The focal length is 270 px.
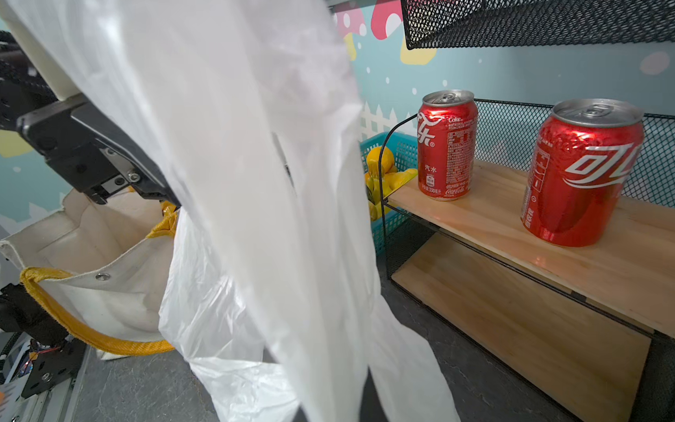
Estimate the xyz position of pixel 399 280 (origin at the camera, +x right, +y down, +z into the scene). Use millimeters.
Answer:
(104, 108, 450)

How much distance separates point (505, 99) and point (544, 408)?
1.309ft

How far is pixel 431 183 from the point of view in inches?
12.61

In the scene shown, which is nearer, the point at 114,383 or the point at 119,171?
the point at 119,171

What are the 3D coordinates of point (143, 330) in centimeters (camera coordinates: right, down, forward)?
(-27.5, 15.7, 39.0)

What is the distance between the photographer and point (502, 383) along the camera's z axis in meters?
0.326

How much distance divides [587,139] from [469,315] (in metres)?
0.267

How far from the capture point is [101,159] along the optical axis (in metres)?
0.176

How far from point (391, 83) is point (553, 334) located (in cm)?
56.1

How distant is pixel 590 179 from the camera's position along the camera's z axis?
20.1cm

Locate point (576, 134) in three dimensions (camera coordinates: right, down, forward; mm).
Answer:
(182, -55, 195)

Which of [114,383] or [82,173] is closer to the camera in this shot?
[82,173]

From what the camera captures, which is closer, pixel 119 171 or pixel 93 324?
pixel 119 171

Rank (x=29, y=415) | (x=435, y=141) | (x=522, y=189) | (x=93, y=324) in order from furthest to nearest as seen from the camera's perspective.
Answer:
(x=29, y=415) → (x=93, y=324) → (x=522, y=189) → (x=435, y=141)

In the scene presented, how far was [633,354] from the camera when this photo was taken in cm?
30.9

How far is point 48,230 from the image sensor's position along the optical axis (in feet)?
1.158

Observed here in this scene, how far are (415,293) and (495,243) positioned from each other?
0.185 m

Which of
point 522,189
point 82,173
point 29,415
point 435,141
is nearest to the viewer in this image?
point 82,173

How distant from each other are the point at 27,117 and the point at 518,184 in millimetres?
445

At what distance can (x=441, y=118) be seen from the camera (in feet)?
0.892

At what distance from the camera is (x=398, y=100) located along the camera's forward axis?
2.126ft

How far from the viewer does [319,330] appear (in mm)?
78

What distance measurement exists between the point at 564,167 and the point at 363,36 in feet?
2.009
